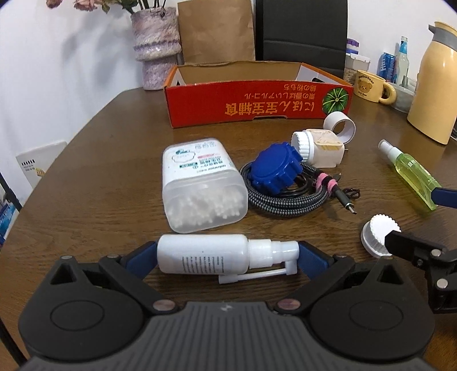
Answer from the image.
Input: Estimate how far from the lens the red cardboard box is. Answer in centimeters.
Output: 31.6
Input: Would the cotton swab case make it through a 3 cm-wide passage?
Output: no
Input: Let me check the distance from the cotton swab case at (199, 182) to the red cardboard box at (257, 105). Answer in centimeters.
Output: 21.4
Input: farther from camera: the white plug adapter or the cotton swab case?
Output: white plug adapter
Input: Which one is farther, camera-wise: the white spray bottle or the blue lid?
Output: blue lid
